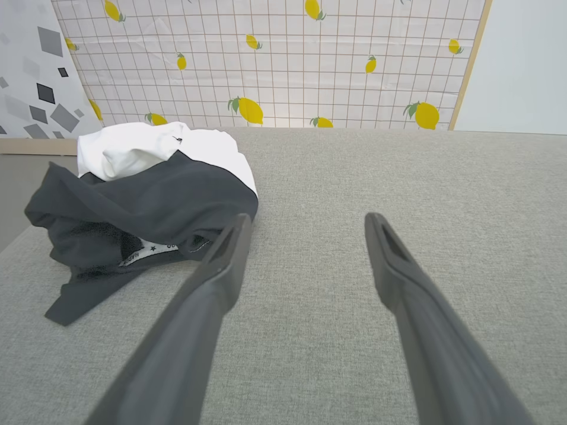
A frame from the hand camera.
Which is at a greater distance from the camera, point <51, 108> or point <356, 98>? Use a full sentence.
Seen from the camera, of point <51, 108> and point <356, 98> the further one is point <51, 108>.

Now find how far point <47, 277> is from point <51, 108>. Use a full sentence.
distance from point <51, 108> to point <47, 277> is roughly 107.3 cm

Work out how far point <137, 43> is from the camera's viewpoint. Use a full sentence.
From the viewpoint of this photo, point <137, 43> is 85.9 cm away.

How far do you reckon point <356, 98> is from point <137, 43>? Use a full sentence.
The distance from point <356, 98> to point <137, 43> is 69.1 cm.

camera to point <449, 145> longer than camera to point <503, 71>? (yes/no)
no

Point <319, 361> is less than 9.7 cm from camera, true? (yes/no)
no

